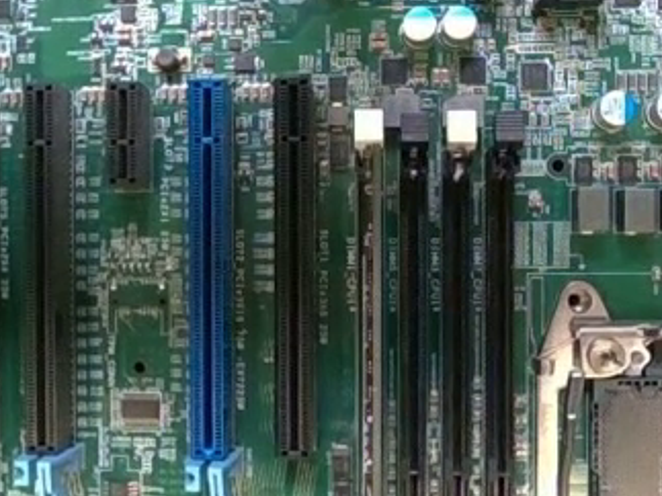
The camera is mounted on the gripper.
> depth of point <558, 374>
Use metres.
0.193
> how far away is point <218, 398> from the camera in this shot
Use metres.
0.193
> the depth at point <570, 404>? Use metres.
0.194
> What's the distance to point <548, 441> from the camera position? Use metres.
0.194
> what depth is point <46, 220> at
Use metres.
0.195
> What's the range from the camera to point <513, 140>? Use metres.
0.177
